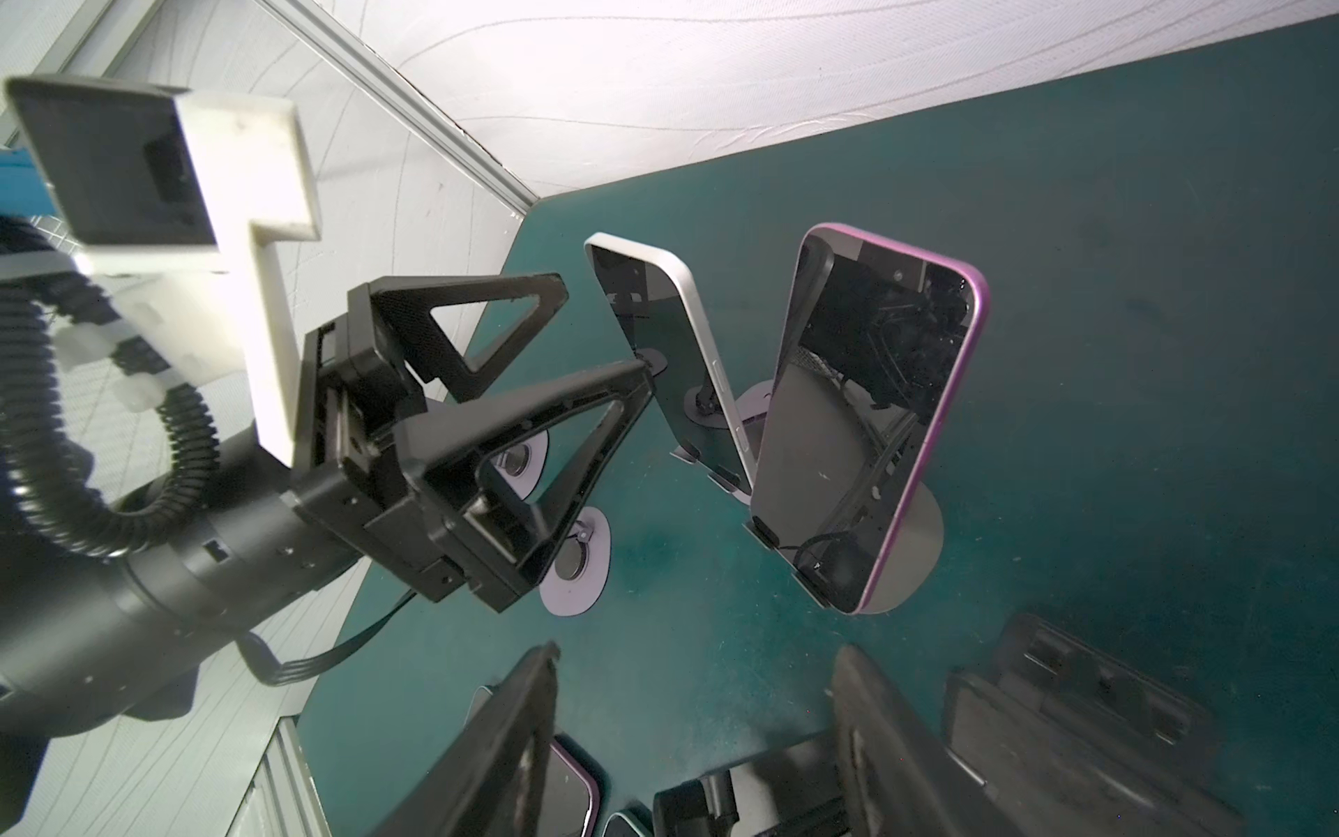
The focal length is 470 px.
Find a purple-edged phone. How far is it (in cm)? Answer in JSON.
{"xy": [886, 315], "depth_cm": 15.9}
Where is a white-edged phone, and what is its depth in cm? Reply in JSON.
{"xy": [644, 277], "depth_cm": 19.1}
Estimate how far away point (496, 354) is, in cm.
23.7
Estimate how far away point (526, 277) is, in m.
0.222
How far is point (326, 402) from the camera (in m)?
0.155
